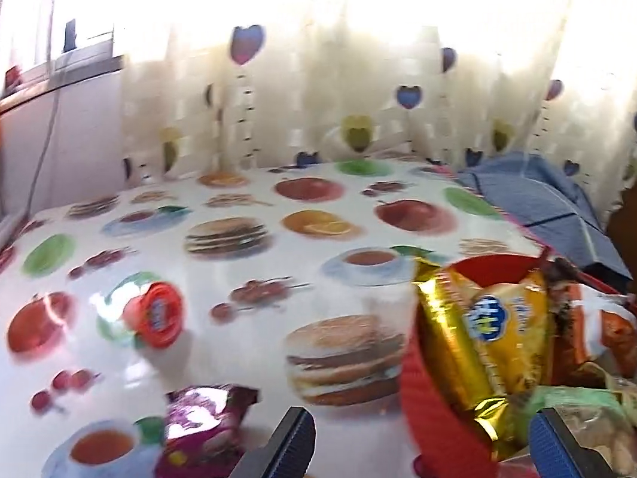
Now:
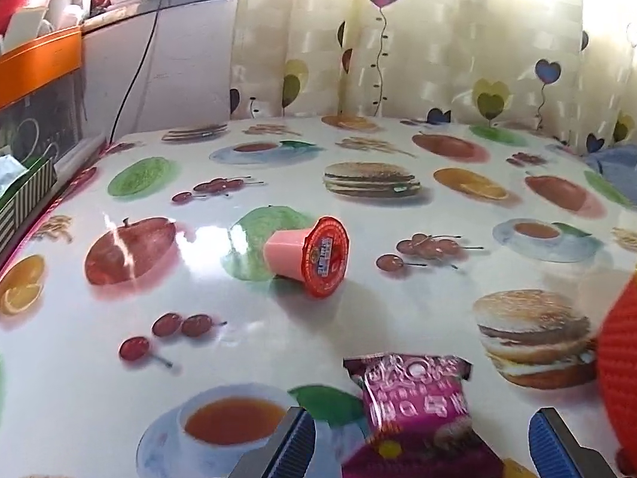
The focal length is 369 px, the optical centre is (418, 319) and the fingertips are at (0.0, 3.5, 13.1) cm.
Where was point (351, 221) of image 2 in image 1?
[199, 278]
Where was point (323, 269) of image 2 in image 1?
[159, 324]
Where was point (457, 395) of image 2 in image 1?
[225, 414]
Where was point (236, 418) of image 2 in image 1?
[102, 445]
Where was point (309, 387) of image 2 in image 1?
[148, 419]
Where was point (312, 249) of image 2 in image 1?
[146, 310]
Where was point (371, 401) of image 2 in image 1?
[168, 423]
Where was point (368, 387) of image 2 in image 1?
[170, 413]
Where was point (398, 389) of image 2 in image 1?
[187, 413]
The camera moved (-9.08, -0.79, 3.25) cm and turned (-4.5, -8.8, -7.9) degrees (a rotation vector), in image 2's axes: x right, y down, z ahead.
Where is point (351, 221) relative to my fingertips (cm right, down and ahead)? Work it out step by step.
Same point in image 1: (199, 278)
Lens distortion: too large to triangulate
Estimated depth ~ 27.5 cm
Right of the camera ~ -5.2 cm
Down from the camera ~ -7.6 cm
From the fingertips = (right, down, depth) - fingertips = (-5.2, -7.6, 27.5) - (0.0, 3.5, 13.1) = (-5.2, -11.1, 14.4) cm
Is that point where the fingertips would close? no
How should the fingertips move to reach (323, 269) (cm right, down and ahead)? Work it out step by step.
Same point in image 1: (159, 324)
Lens distortion: too large to triangulate
Estimated depth ~ 20.5 cm
Right of the camera ~ -5.4 cm
Down from the camera ~ -2.9 cm
From the fingertips = (right, down, depth) - fingertips = (-5.4, -2.9, 20.5) - (0.0, 3.5, 13.1) = (-5.4, -6.4, 7.4) cm
Is that point where the fingertips would close? no
